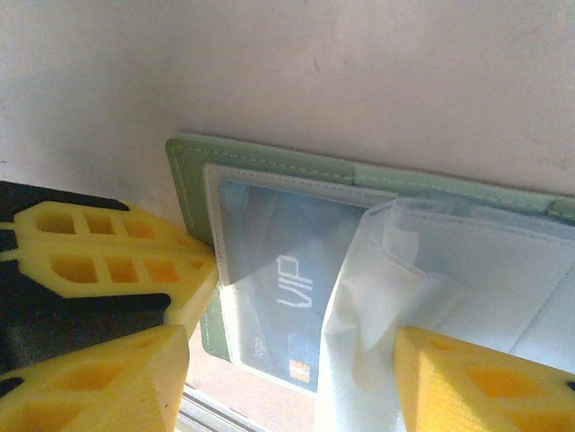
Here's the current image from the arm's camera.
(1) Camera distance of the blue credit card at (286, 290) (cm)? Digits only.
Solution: 12
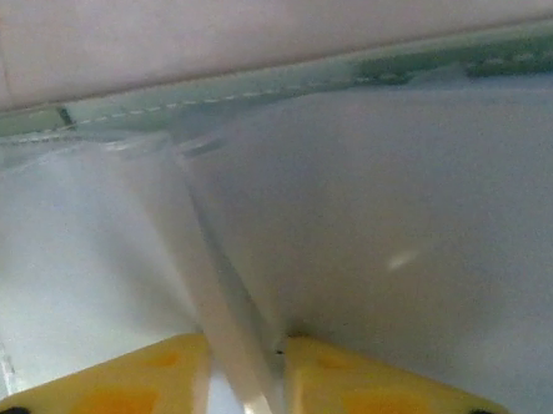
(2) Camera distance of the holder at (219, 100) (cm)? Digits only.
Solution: 7
